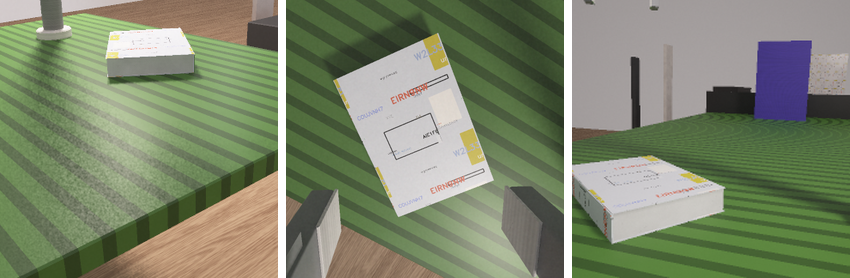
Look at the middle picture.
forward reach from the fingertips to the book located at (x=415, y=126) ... 0.25 metres
